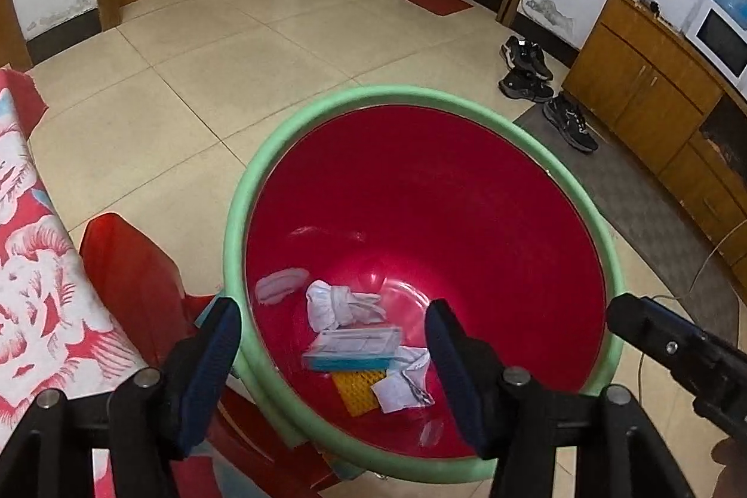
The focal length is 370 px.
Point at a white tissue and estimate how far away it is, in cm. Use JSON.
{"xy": [336, 307], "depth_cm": 38.0}
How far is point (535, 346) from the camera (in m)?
0.245
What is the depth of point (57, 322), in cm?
11.3
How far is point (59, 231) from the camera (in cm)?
14.1
